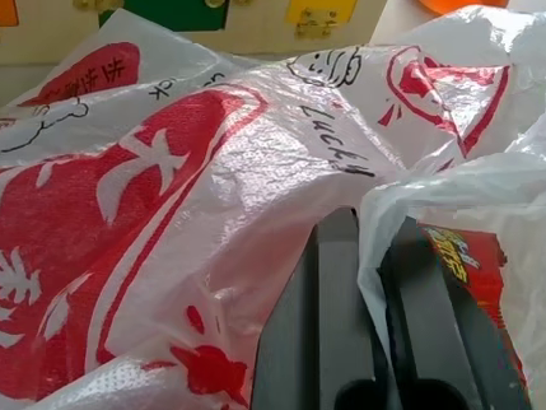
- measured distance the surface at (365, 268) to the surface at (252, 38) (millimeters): 247
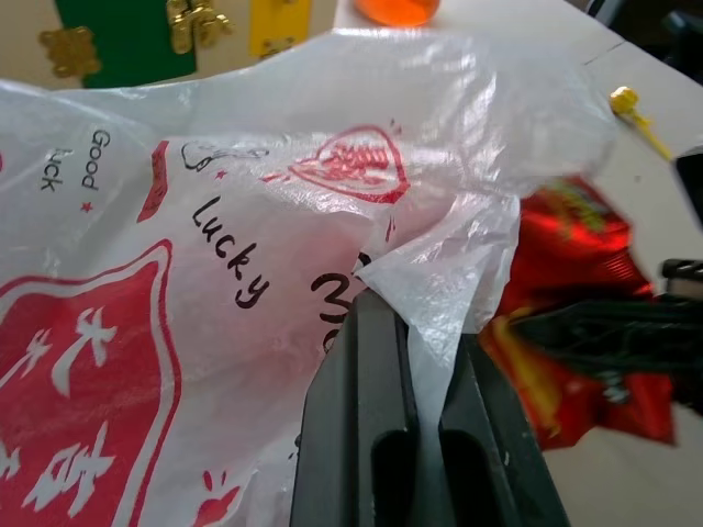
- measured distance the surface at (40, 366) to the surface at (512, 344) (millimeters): 152
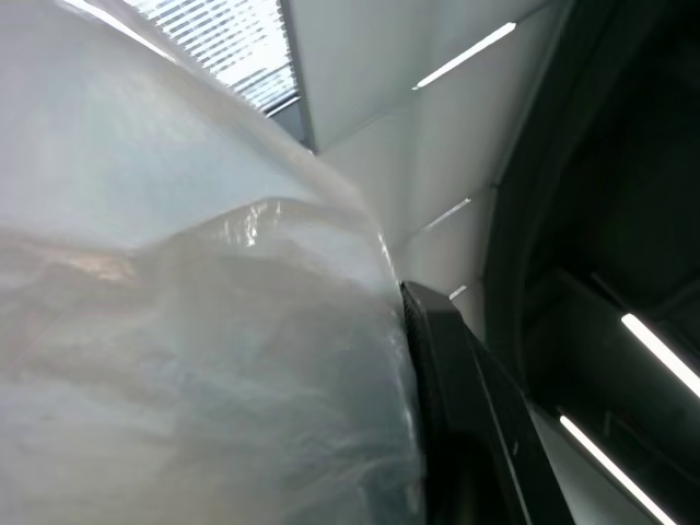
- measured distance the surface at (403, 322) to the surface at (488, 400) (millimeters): 19
